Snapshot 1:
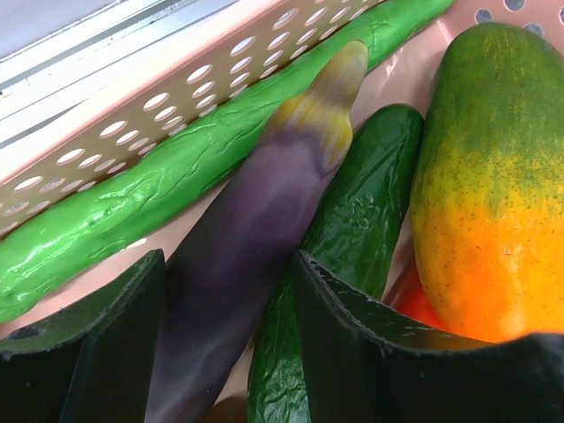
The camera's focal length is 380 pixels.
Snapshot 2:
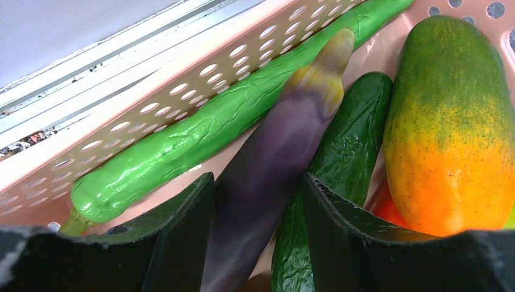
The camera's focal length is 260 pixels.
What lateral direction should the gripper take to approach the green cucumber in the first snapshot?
left
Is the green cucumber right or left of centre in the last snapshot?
left
